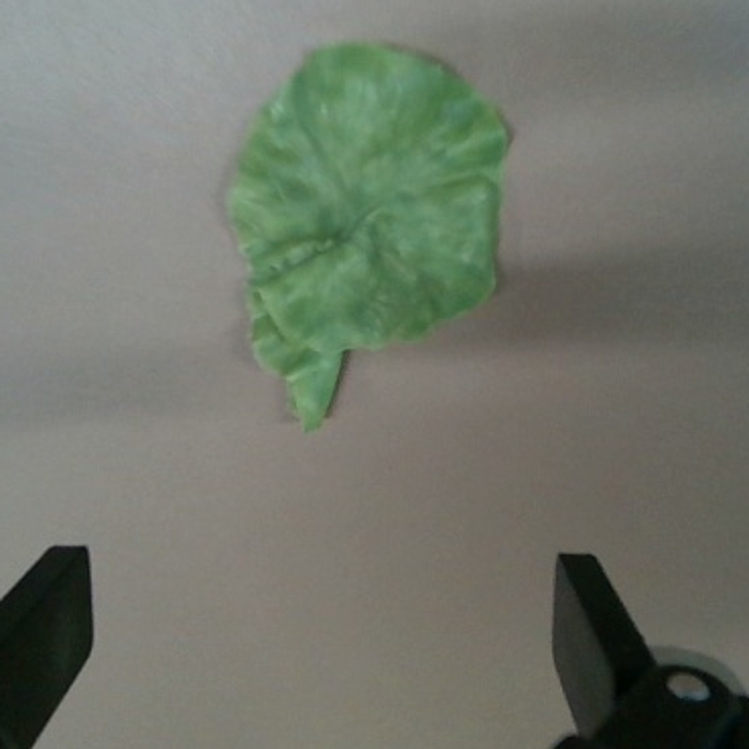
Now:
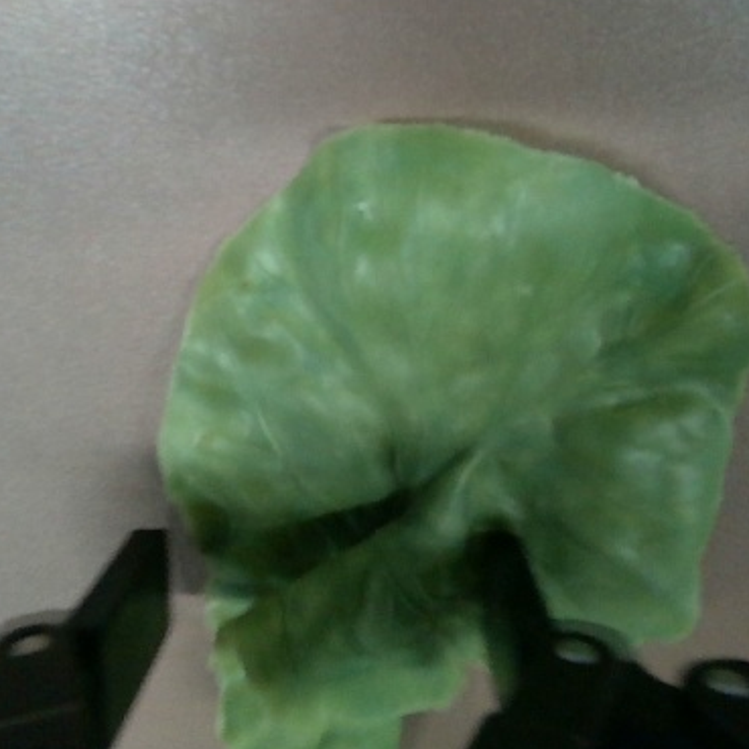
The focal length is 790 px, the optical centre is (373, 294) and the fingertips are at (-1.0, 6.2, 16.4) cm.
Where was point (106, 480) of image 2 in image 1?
[204, 215]
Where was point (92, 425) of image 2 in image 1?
[199, 187]
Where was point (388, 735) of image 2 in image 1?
[336, 359]
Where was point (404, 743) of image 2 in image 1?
[342, 366]
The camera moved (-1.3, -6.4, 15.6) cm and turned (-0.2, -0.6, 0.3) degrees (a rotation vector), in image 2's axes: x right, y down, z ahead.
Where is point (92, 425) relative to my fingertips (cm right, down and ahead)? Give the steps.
In image 1: (199, 187)
Lens distortion: small
With the camera's turn undone = (199, 187) rotated by (0.2, 0.6, -0.3) degrees = (207, 185)
Shift in y = 185 - 425 = -240 px
Pixels from centre = 185 - 294 = -109 px
Depth = (focal length * move down - pixels from centre * move ahead) / shift = (790 * (-6.4) - (-109) * 15.6) / (-240) = (-5056 - (-1700.4)) / (-240) = -3355.6 / (-240) = 14.0 cm
Right of the camera = (x - centre x) * depth / focal length = (92 - 373) * 14.0 / 790 = -5.0 cm
Down from the camera = (y - centre y) * depth / focal length = (425 - 294) * 14.0 / 790 = 2.3 cm
From the fingertips = (right, down, depth) - fingertips = (-5.0, 2.3, 14.0) - (-1.0, 6.2, 16.4) = (-4.0, -3.9, -2.4) cm
Between the fingers? no
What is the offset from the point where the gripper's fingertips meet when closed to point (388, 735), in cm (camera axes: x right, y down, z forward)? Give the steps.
In image 1: (336, 359)
Lens distortion: small
With the camera's turn undone = (336, 359) rotated by (0.2, 0.6, -0.3) degrees = (345, 356)
Shift in y = 356 - 735 = -379 px
Pixels from centre = 356 - 294 = 62 px
Depth = (focal length * move down - pixels from centre * move ahead) / shift = (790 * (-6.4) - 62 * 15.6) / (-379) = (-5056 - 967.2) / (-379) = -6023.2 / (-379) = 15.9 cm
Right of the camera = (x - centre x) * depth / focal length = (388 - 373) * 15.9 / 790 = 0.3 cm
Down from the camera = (y - centre y) * depth / focal length = (735 - 294) * 15.9 / 790 = 8.9 cm
From the fingertips = (right, down, depth) - fingertips = (0.3, 8.9, 15.9) - (-1.0, 6.2, 16.4) = (1.3, 2.7, -0.5) cm
Between the fingers? no
